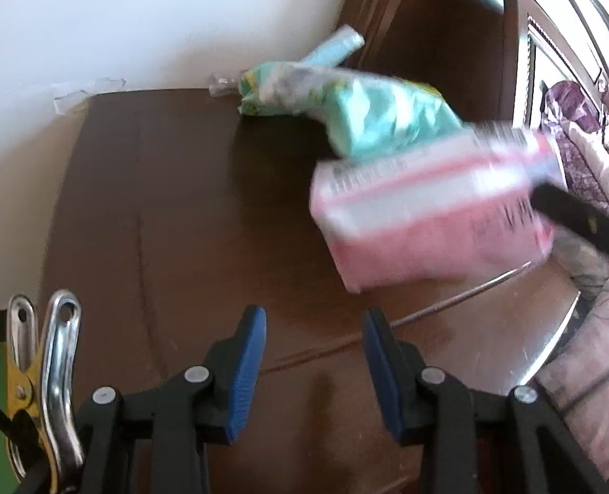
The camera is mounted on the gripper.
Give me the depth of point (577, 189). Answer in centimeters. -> 35.8 centimeters
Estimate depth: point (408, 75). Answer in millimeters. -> 403 millimeters
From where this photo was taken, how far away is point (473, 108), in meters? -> 0.358 meters
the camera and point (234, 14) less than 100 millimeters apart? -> No
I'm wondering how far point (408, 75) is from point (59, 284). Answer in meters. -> 0.482 meters
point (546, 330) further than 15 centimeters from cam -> Yes
